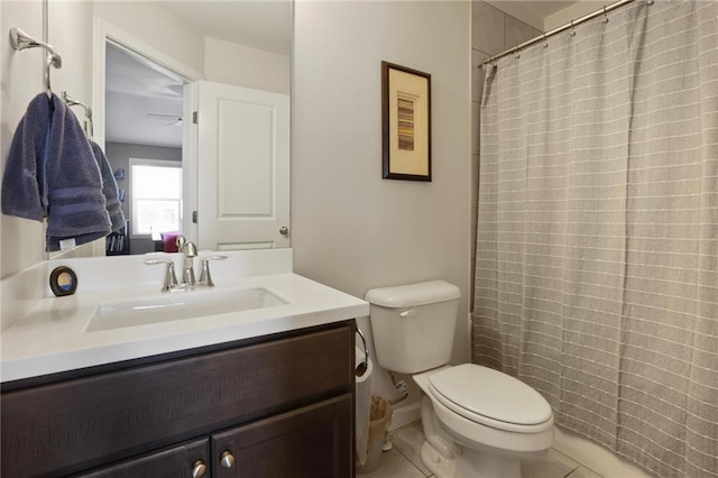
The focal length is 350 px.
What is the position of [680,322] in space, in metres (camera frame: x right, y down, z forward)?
(1.13, 0.29, 1.22)

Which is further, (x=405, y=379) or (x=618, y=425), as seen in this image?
(x=405, y=379)

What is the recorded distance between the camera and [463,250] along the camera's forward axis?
6.51 ft

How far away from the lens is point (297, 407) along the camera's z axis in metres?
0.87

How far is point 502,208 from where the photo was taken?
6.04ft

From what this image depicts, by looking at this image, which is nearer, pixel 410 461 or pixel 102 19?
pixel 102 19

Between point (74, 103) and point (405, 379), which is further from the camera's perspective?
point (405, 379)

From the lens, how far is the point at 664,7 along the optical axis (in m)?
1.25

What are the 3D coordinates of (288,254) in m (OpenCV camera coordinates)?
(-0.29, 0.06, 1.44)

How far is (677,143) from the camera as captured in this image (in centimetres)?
124

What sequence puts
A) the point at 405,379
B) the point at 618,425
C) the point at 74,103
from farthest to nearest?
the point at 405,379 → the point at 618,425 → the point at 74,103

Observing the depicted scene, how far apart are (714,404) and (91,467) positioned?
1704 millimetres

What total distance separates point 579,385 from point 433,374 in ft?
2.09

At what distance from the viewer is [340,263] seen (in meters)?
1.57

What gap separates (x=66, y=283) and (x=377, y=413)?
128 cm

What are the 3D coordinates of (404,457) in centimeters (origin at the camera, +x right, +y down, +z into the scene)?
(21, 99, 158)

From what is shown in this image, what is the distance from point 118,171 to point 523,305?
5.89 feet

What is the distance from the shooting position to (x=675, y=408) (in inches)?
48.0

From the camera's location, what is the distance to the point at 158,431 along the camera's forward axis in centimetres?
70

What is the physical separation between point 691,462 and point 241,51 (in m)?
2.16

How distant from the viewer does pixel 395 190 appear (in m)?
1.72

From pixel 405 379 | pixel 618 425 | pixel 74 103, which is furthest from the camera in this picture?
pixel 405 379

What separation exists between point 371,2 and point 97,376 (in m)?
1.75
